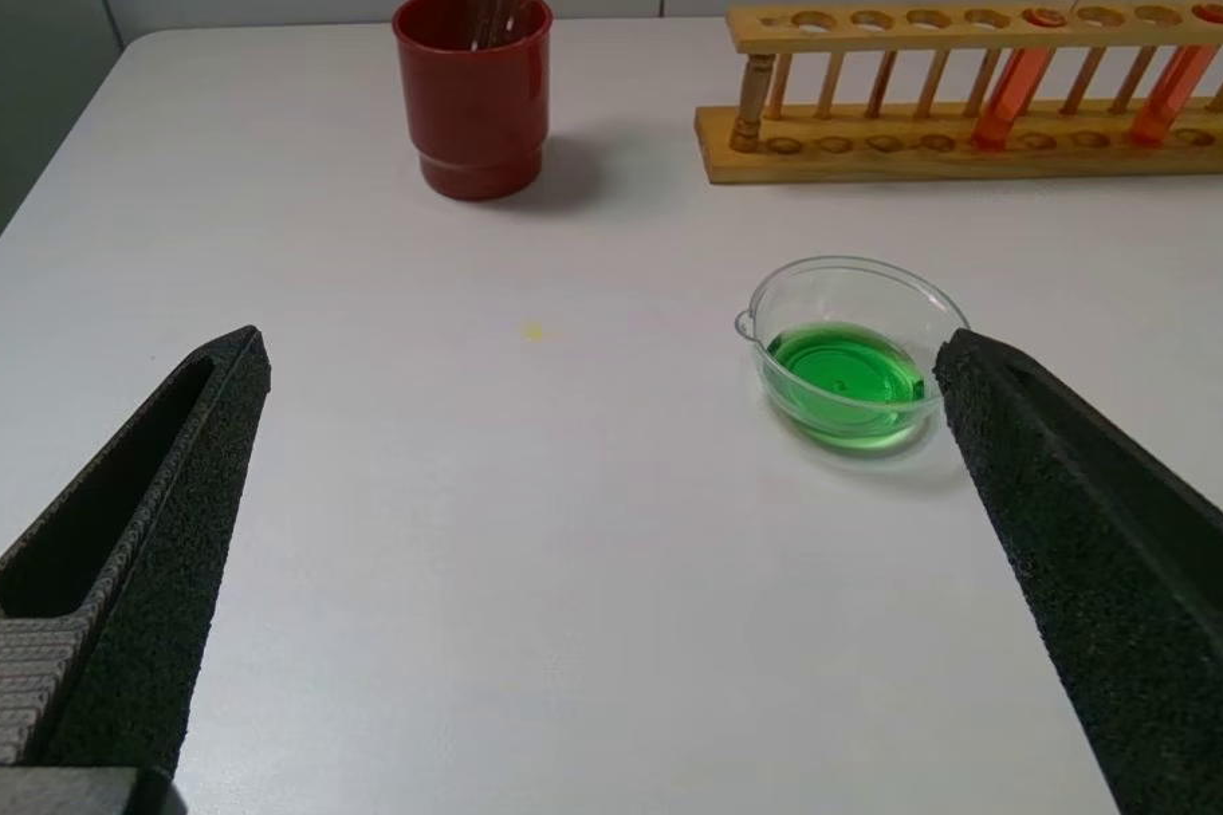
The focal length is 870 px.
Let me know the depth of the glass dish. Approx. 39.3 centimeters.
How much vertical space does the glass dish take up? Approx. 3.6 centimeters.
